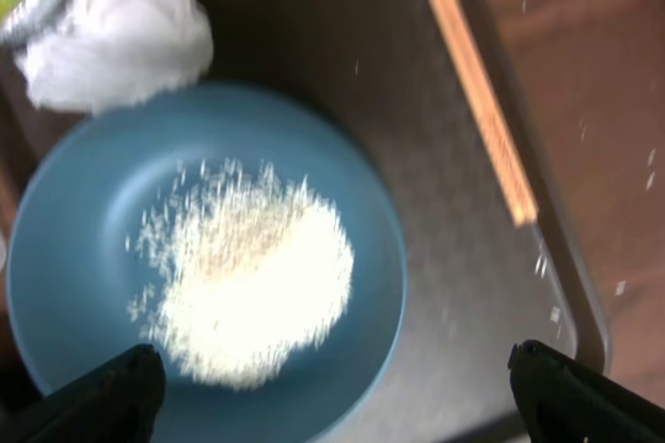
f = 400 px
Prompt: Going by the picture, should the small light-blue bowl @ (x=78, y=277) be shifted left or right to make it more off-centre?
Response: Left

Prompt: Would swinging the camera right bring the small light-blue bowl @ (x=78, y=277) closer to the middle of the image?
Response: No

